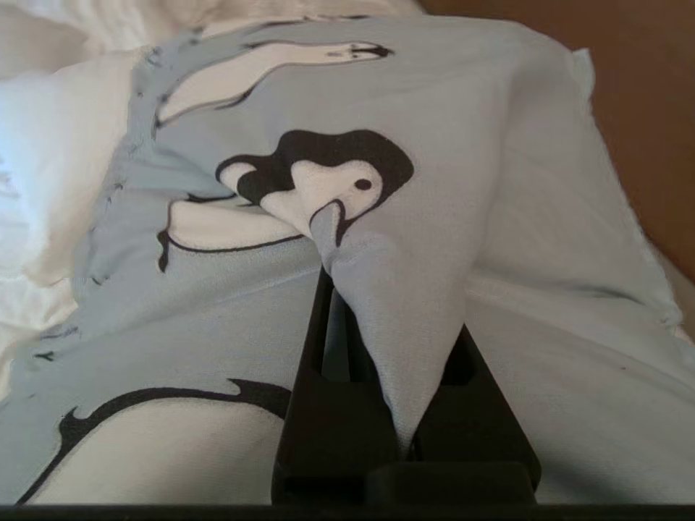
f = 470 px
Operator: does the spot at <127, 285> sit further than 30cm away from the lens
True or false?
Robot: false
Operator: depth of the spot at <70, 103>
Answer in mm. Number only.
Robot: 805
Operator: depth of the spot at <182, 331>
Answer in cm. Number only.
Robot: 12.8
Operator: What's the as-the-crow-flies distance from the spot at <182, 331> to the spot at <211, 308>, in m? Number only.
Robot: 0.010
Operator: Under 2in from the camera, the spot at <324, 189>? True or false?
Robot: false
